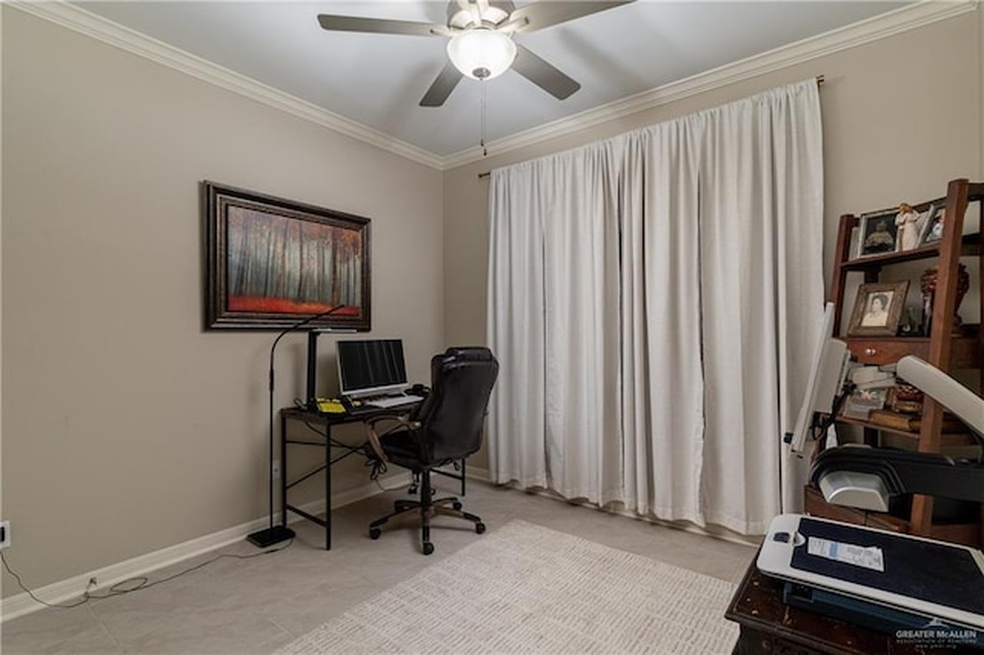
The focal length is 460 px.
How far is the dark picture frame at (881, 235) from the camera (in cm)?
213.1
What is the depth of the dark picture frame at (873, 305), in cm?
208.8
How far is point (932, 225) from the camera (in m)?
1.894
